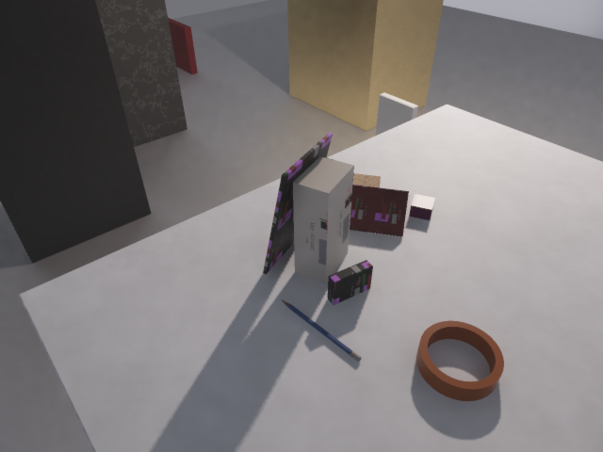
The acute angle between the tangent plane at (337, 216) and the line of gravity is 0°.
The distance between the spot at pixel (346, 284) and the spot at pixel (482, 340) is 18 centimeters.
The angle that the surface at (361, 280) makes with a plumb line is 0°.
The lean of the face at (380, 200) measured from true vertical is 48°.
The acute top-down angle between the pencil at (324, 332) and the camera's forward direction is 45°.
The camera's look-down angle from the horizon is 38°.
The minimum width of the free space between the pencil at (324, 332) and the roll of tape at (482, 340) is 7 centimeters.
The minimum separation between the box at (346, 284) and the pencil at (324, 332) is 4 centimeters.
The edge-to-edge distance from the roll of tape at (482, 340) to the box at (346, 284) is 11 centimeters.
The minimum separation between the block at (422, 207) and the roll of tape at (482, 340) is 24 centimeters.
